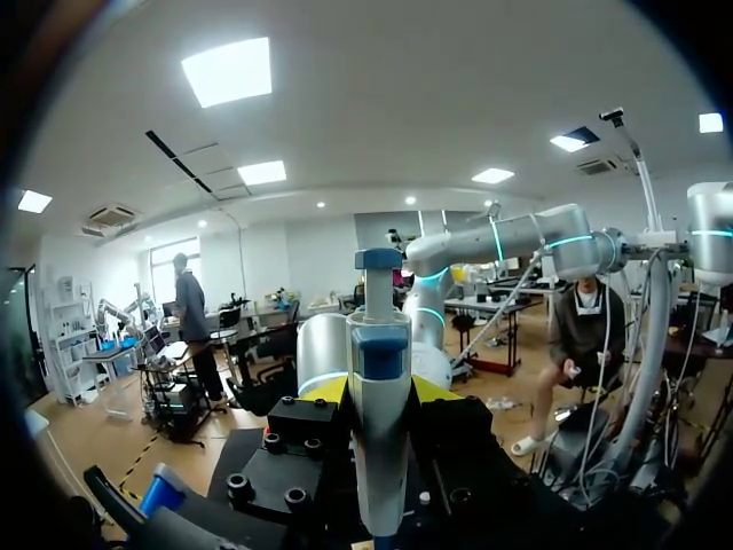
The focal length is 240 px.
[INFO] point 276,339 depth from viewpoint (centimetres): 239.9
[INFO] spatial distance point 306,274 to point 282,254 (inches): 26.6
